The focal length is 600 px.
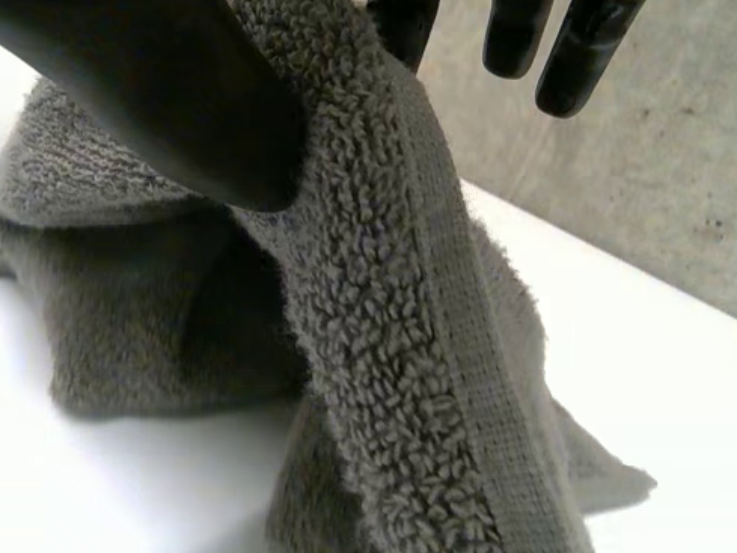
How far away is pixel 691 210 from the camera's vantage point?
630 millimetres

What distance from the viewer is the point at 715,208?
0.617 m

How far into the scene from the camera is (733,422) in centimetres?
41.9

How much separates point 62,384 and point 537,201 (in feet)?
2.012

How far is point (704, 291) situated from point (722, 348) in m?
0.121

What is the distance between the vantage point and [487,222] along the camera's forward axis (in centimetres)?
64.1

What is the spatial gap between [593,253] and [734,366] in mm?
194

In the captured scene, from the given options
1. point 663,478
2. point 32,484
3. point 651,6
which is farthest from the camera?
point 651,6

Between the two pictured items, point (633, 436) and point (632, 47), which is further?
point (632, 47)

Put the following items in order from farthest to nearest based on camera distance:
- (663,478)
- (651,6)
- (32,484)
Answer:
(651,6)
(663,478)
(32,484)

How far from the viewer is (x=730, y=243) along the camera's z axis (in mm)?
615

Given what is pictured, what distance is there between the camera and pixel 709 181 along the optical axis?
0.617 meters

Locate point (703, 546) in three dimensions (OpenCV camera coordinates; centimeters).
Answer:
(16.7, 13.5, 31.5)

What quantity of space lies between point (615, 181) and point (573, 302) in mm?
225

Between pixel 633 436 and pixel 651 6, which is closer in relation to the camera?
pixel 633 436

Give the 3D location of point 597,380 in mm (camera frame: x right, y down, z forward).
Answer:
(150, 68, 406)

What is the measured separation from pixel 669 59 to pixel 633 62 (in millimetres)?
34

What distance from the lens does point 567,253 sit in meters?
0.632

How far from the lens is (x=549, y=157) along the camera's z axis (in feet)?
2.313

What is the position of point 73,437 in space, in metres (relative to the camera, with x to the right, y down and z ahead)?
(-0.109, 0.059, 0.214)

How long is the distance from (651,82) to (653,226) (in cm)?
15.2

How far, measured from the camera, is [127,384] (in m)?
0.206
